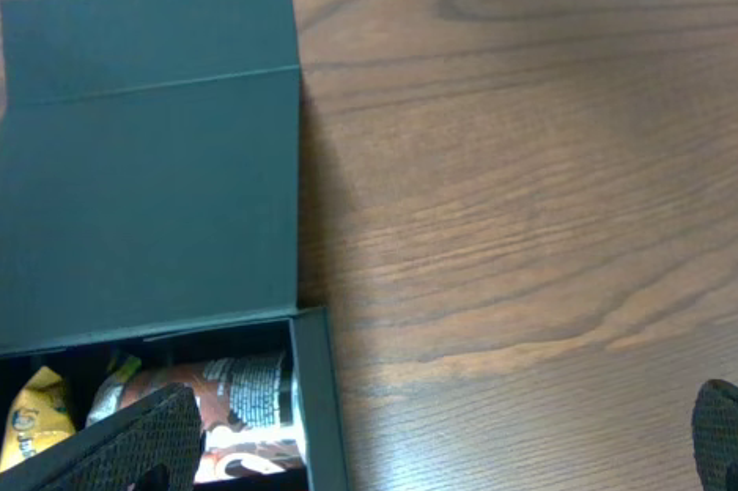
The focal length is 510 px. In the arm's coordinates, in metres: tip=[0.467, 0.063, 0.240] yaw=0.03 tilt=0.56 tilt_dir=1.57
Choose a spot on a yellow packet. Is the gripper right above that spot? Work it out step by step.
Yellow packet: pixel (40, 425)
Where the gripper would land: (433, 334)
Error right in the picture ≈ -0.215 m
Error up in the picture ≈ -0.047 m
Picture right, in the arm's axes = (cos(yaw), sin(yaw)) = (cos(0.03), sin(0.03)) = (1.000, 0.030)
Picture up, in the arm's axes = (-sin(yaw), cos(yaw)) = (-0.030, 1.000)
Move = error right * picture right + error up * picture up = -0.215 * (1.000, 0.030) + (-0.047) * (-0.030, 1.000) = (-0.214, -0.053) m
Target = tip + move = (0.467, 0.063) + (-0.214, -0.053) = (0.253, 0.010) m
Length of the move = sqrt((-0.214)^2 + (-0.053)^2) = 0.220 m
Lined up (within 0.02 m)? 0.220 >= 0.02, so no
